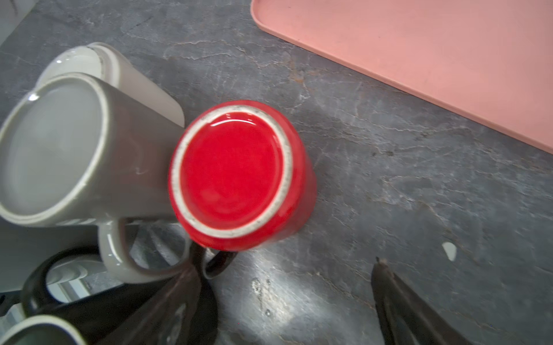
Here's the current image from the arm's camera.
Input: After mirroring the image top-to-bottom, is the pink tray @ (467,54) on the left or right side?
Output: Right
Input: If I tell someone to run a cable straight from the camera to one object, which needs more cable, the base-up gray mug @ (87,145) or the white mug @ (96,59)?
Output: The white mug
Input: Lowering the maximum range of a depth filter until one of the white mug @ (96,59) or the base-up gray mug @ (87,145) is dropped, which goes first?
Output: The white mug
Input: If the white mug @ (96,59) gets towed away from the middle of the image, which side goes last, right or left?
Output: Right
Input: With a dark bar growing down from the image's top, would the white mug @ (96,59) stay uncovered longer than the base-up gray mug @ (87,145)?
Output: No
